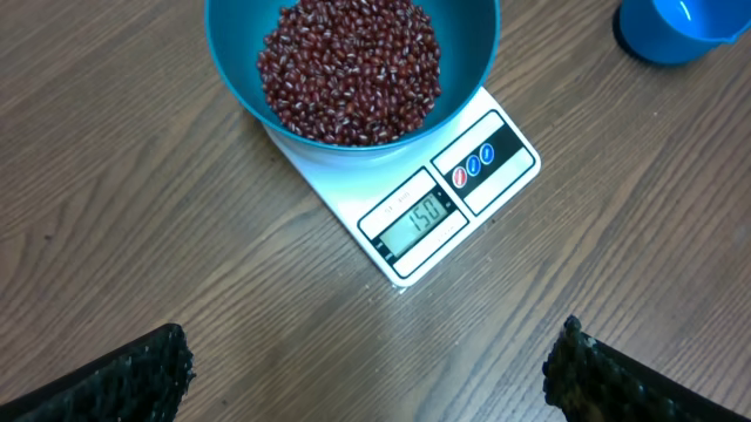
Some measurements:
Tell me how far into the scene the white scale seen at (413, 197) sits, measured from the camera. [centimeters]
Somewhere near 28.4 cm.
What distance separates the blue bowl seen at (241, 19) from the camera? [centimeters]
That's 24.1 cm.
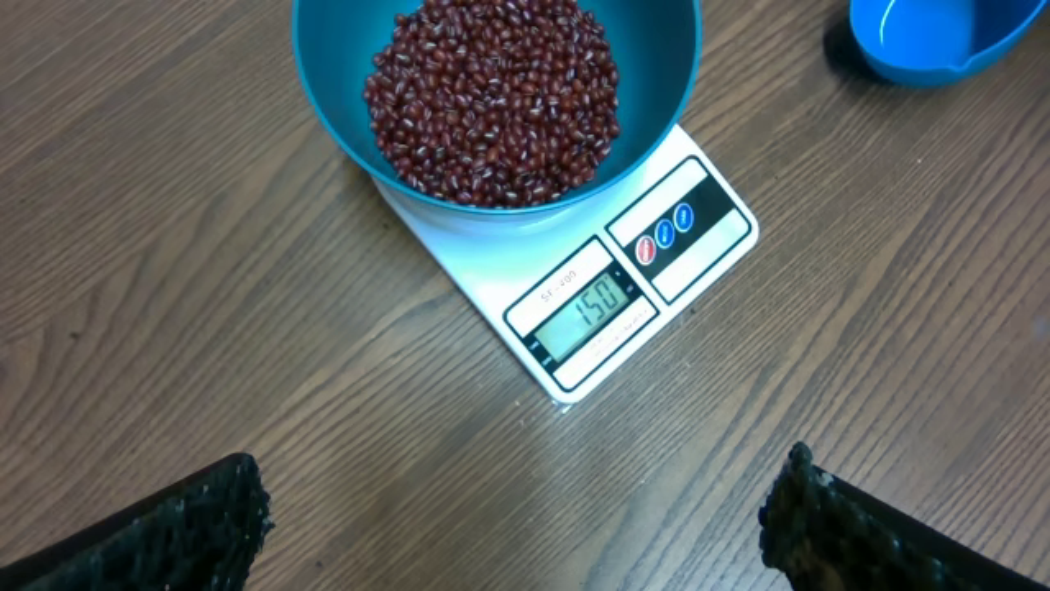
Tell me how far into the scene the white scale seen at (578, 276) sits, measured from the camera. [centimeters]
Somewhere near 28.5 cm.
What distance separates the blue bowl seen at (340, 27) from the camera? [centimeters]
That's 24.1 cm.
